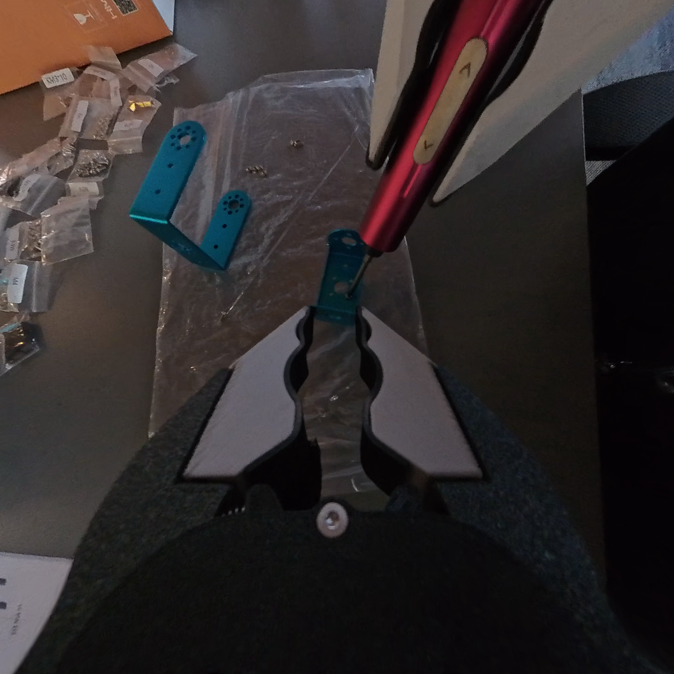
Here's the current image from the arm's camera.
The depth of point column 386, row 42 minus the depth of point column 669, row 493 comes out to -37 millimeters.
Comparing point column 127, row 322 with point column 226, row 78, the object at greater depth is point column 226, row 78.
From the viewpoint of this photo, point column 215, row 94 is 247 millimeters away.
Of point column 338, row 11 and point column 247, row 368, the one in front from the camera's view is point column 247, row 368.
